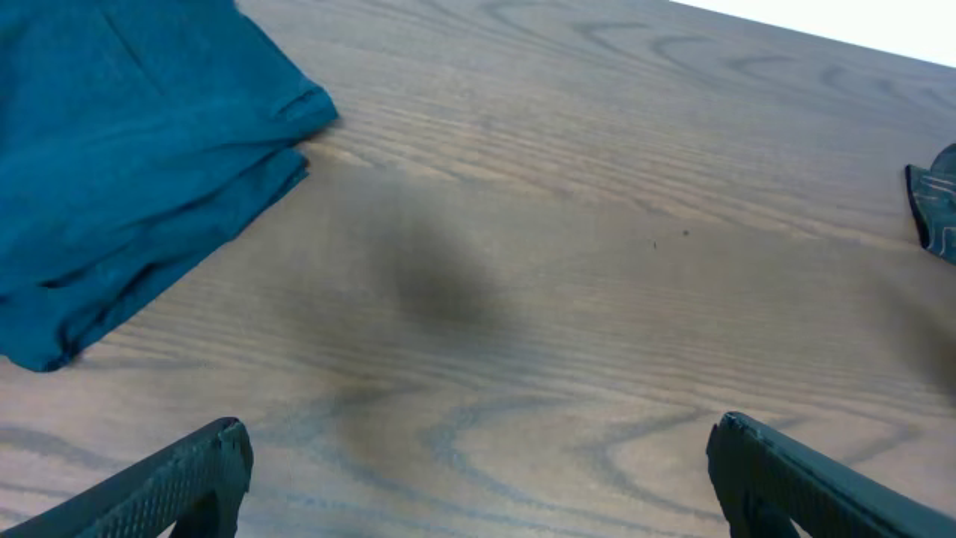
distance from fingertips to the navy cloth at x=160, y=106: 15.4 inches
